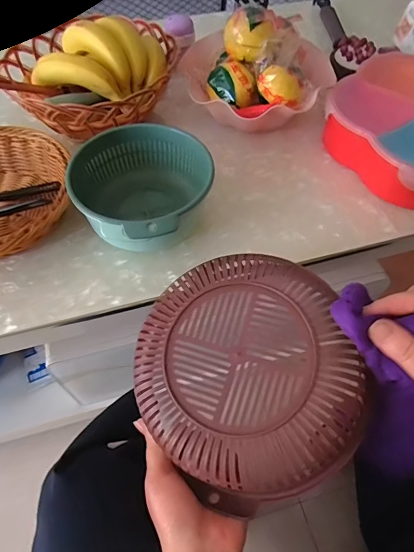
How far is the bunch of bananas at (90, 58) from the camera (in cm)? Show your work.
Edges: (40, 57), (157, 81)
Actual span ≈ 15.7 cm
Span in the image = √((157 − 40)² + (81 − 57)²) = 119 px
Focal length ≈ 390 px
Distance = focal length × actual span ÷ span in the image = 390 × 15.7 ÷ 119 = 51.5 cm
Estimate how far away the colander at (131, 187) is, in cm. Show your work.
Edges: (66, 183), (212, 183)
Actual span ≈ 17.4 cm
Span in the image = 212 − 66 = 146 px
Distance = focal length × actual span ÷ span in the image = 390 × 17.4 ÷ 146 = 46.5 cm
